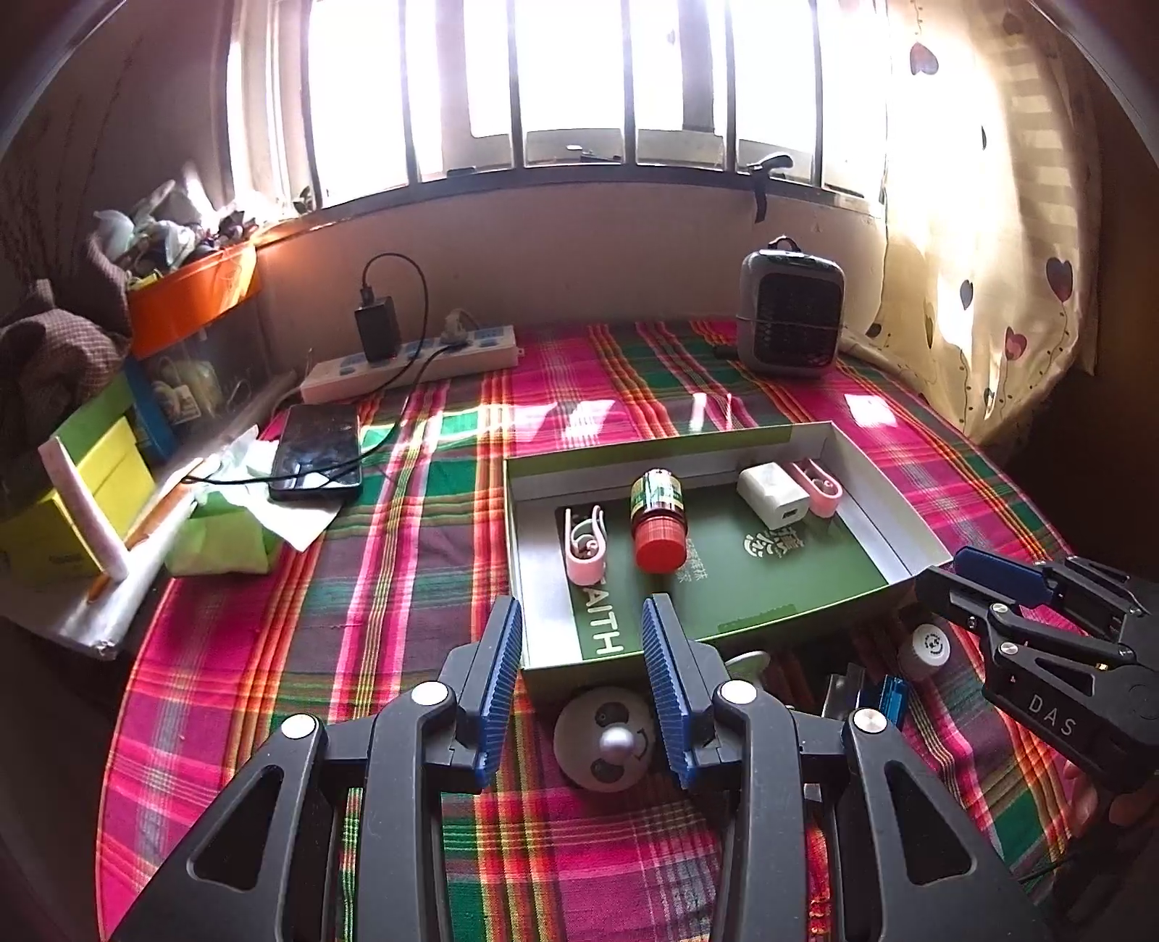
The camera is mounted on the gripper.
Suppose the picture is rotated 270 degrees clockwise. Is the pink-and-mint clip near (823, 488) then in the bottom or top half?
top
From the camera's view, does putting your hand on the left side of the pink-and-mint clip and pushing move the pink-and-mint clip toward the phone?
no
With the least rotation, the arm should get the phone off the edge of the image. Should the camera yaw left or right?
right
